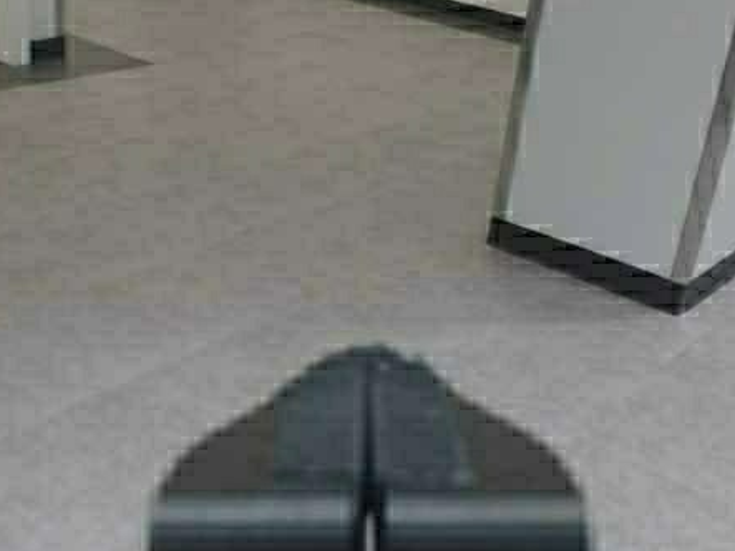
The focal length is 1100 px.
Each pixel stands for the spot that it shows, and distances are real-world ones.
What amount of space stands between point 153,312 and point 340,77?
2.460m

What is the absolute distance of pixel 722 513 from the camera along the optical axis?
209.2 centimetres

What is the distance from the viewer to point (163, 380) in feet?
7.747

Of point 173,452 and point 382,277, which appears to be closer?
point 173,452

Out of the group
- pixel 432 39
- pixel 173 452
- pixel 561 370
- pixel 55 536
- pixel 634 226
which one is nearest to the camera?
pixel 55 536

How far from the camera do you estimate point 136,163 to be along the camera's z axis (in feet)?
11.831

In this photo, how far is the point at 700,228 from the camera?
111.24 inches

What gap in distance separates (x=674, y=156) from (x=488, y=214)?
0.778 meters

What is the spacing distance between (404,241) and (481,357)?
2.290 ft

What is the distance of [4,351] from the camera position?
2.410 meters

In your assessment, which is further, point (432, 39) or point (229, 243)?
point (432, 39)

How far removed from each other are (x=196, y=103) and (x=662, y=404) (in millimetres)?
2444

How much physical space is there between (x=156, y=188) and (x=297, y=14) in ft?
9.506

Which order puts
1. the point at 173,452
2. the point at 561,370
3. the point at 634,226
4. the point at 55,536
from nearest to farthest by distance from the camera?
the point at 55,536 < the point at 173,452 < the point at 561,370 < the point at 634,226

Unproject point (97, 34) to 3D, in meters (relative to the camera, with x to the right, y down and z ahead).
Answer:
(-1.251, -1.116, 5.147)

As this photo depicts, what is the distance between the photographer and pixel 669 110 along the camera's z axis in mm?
2798

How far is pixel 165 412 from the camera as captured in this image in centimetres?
224.4

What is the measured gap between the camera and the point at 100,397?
2.275 meters

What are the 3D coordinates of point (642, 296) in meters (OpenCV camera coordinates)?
(0.745, 0.056, 2.958)

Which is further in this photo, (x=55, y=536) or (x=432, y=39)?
(x=432, y=39)

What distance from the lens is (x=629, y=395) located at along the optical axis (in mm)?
2490

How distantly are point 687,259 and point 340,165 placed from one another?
1.353m

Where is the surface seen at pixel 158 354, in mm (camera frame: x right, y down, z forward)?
(-471, 178, 2466)
